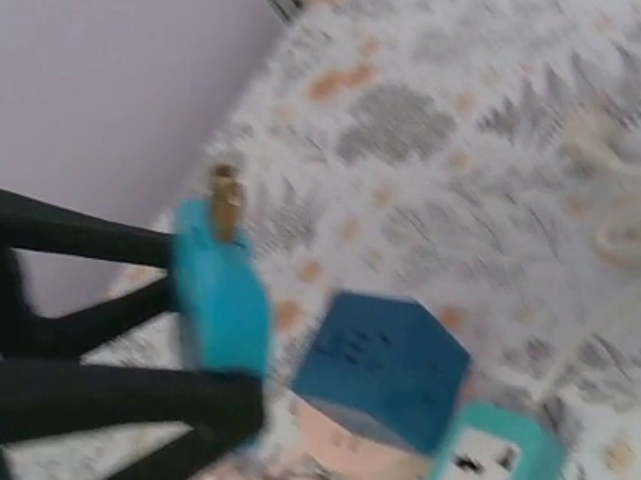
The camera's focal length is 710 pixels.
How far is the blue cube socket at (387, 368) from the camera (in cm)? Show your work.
True size ≈ 7.8 cm
Endpoints: (316, 333), (454, 402)
Apparent size = sqrt((454 - 316)^2 + (402 - 333)^2) = 154 px
Distance from the camera = focal length * true size / apparent size = 710 * 7.8 / 154 = 36.0 cm
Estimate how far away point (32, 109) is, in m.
0.655
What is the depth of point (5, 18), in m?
0.626
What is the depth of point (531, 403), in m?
0.371
